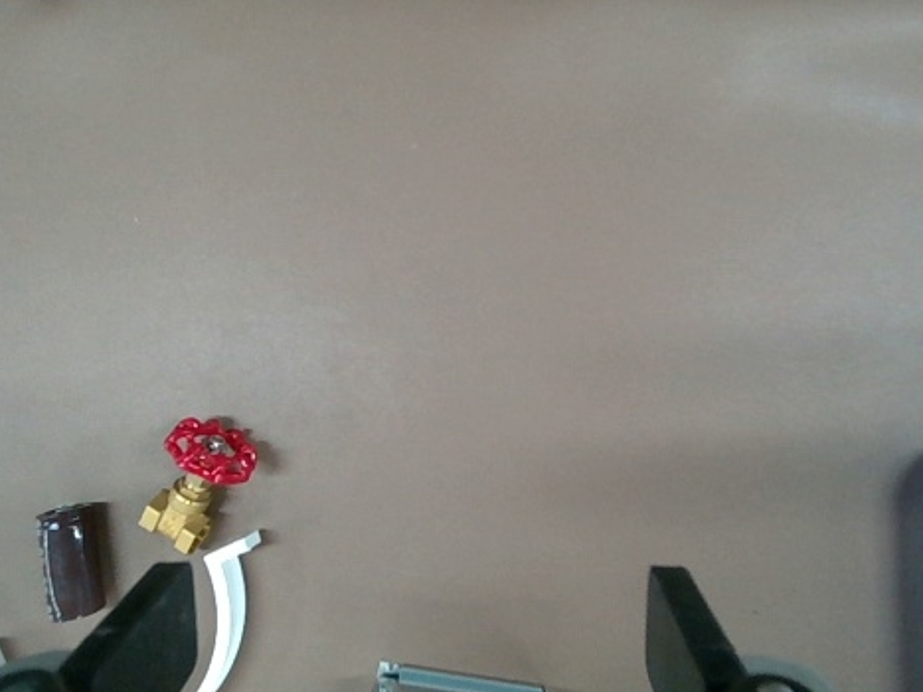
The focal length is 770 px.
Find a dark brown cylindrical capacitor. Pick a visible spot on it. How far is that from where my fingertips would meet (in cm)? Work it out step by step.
Where the fingertips would meet: pixel (420, 606), depth ≈ 16.4 cm
Dark brown cylindrical capacitor: pixel (70, 536), depth ≈ 43.7 cm
Forward = object depth - fingertip depth = 43.7 - 16.4 = 27.3 cm
Right of the fingertips ≈ -21.9 cm
Down from the fingertips ≈ 6.4 cm
Distance = √(forward² + right² + down²) = √(27.3² + (-21.9)² + 6.4²) = 35.6 cm
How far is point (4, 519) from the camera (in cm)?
46.1
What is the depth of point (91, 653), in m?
0.116
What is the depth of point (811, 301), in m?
0.443
